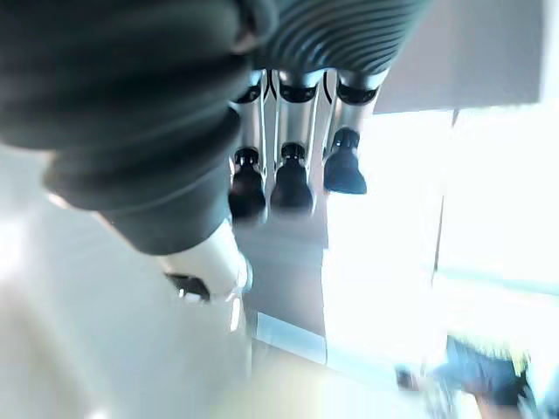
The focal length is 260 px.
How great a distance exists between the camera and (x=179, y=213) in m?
0.09

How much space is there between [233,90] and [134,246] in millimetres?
73

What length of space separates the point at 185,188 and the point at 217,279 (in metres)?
0.07

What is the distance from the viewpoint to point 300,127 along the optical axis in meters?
0.14

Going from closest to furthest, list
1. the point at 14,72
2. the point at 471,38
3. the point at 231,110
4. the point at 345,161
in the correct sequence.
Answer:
the point at 14,72
the point at 231,110
the point at 345,161
the point at 471,38

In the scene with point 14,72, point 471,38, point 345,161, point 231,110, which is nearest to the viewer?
point 14,72

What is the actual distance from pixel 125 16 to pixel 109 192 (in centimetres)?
4.2

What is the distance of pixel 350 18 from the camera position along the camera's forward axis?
0.215ft

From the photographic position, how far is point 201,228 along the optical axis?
0.10 m

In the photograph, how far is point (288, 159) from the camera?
151 millimetres

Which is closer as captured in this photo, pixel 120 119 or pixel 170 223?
pixel 120 119

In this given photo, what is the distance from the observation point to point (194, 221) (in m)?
0.10

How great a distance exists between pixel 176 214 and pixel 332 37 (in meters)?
0.07

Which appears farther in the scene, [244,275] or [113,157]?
[244,275]

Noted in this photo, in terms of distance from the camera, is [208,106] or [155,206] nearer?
[208,106]

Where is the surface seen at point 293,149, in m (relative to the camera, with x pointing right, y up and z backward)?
(0.012, 0.040, -0.150)

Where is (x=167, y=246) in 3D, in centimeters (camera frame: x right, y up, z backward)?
(-4.1, -1.0, -10.2)

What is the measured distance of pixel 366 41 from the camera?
73 mm

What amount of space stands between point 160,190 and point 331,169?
9.9cm

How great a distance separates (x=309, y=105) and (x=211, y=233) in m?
0.08

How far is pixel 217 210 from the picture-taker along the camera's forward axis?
9.7 centimetres

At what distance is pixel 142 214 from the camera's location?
8.8cm

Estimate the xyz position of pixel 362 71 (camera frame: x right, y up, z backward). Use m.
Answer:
(0.029, 0.048, -0.085)
